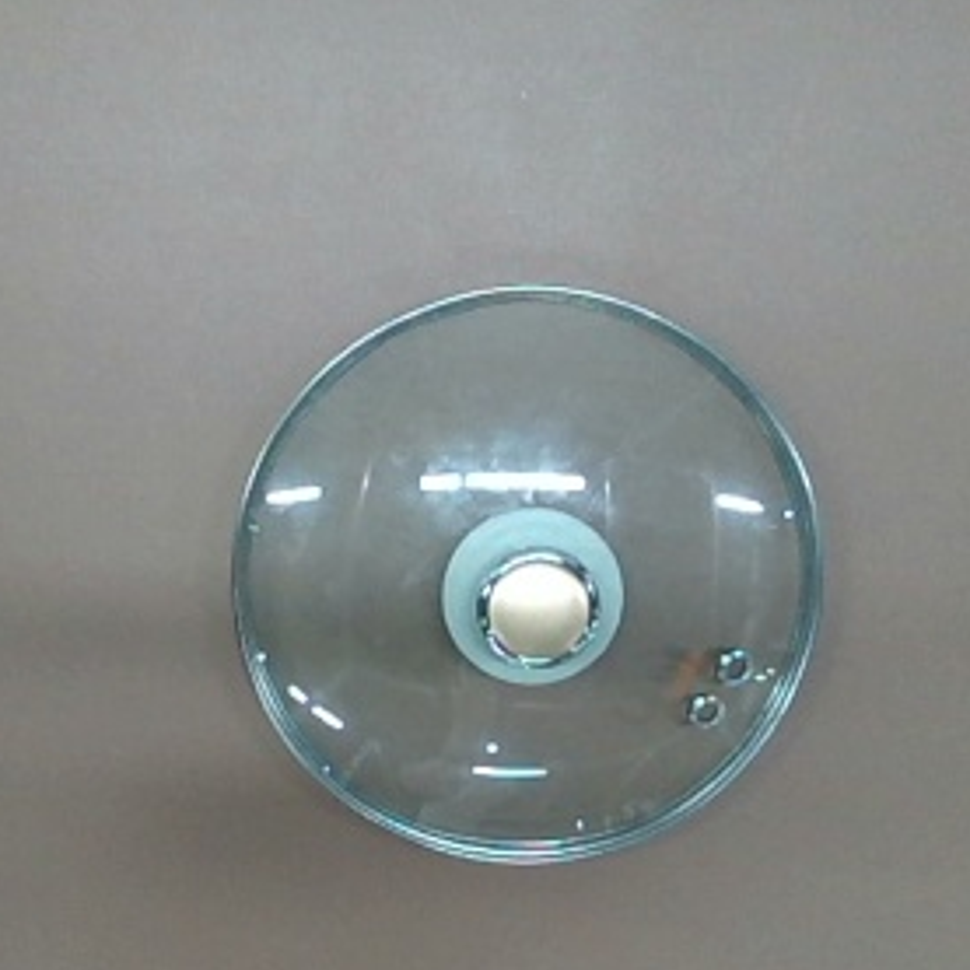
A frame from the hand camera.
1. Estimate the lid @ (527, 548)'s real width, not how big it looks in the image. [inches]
9.2 inches
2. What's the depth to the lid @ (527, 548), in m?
0.513 metres
